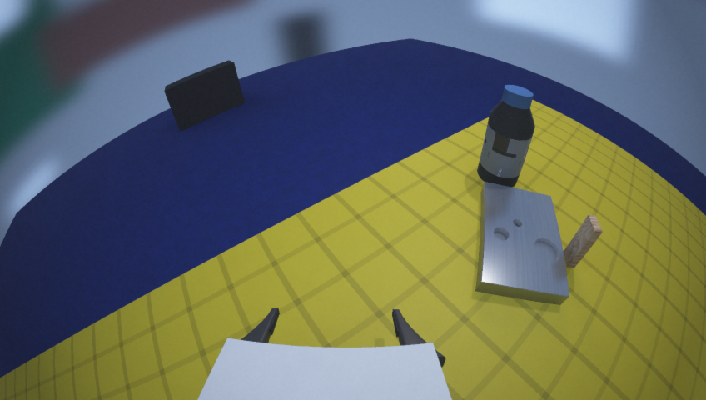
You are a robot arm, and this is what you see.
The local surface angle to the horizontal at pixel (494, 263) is 0°.
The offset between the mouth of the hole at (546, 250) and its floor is 0.4 cm.
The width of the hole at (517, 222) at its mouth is 0.9 cm.
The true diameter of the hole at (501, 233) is 1.4 cm.
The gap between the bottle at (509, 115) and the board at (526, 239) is 1.3 cm.
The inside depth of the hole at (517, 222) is 0.5 cm.
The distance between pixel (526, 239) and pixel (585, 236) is 5.4 cm.
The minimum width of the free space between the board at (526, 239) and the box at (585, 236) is 0.9 cm.
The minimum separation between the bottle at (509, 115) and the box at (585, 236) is 9.3 cm.
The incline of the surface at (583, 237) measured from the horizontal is 90°.
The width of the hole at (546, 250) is 2.6 cm.
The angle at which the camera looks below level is 43°.
